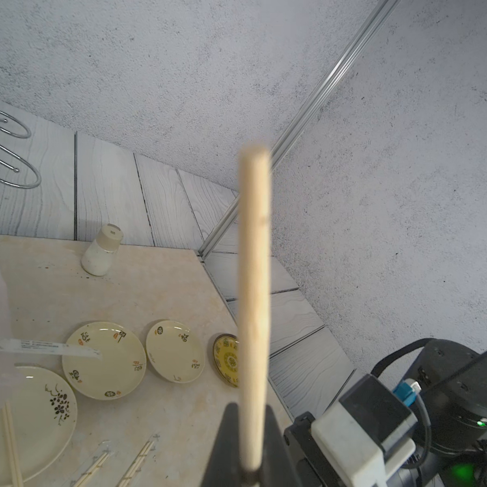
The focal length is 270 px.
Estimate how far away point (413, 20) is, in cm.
65.3
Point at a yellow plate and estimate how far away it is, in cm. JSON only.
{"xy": [227, 343], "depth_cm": 75.6}
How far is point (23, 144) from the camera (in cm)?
48.6
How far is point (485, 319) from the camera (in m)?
0.56
